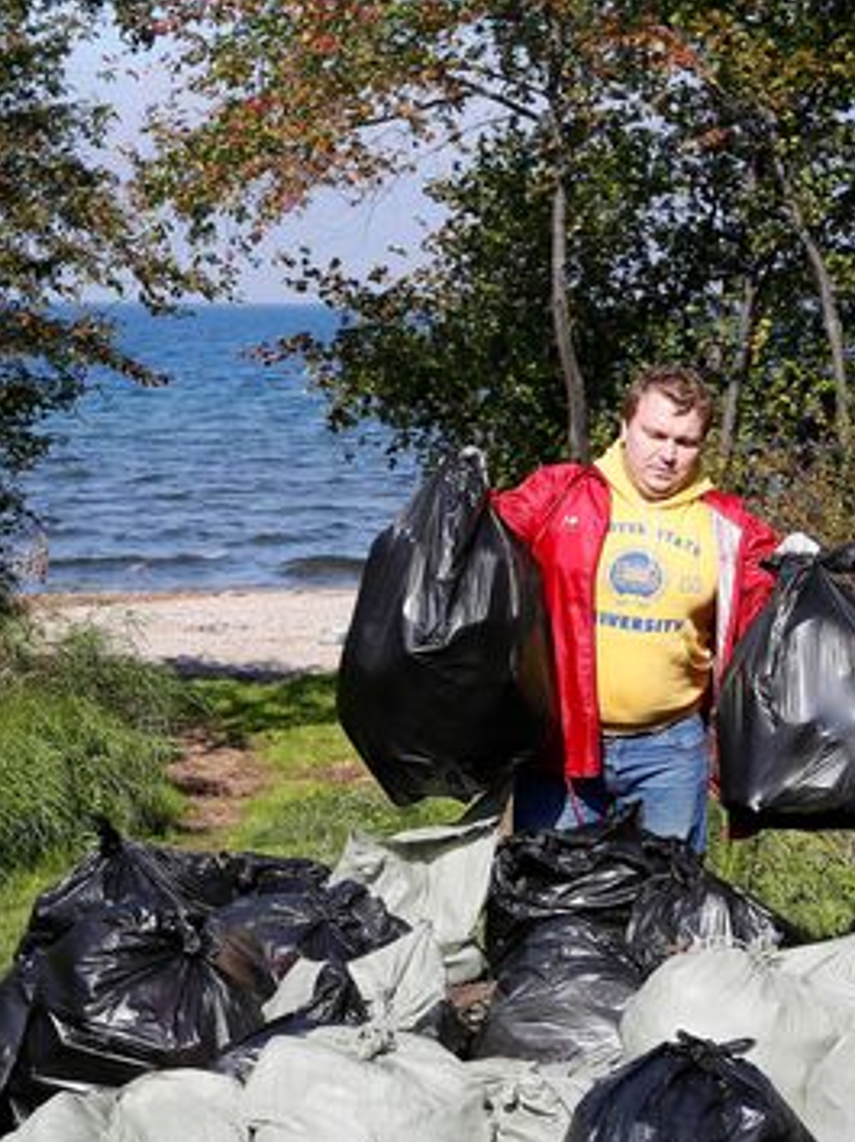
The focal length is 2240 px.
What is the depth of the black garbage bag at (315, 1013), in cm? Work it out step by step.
Edge pixels: (211, 1067), (363, 999)
Real span ~ 35.0 cm
Span in the image = sqrt((363 - 211)**2 + (1067 - 999)**2) = 167 px
Depth = focal length * real span / span in the image = 2240 * 35.0 / 167 = 469.5 cm
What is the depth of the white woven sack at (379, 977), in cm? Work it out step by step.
Edge pixels: (265, 1020), (446, 968)
Real span ~ 40.3 cm
Span in the image = sqrt((446 - 265)**2 + (1020 - 968)**2) = 188 px
Depth = focal length * real span / span in the image = 2240 * 40.3 / 188 = 480.2 cm
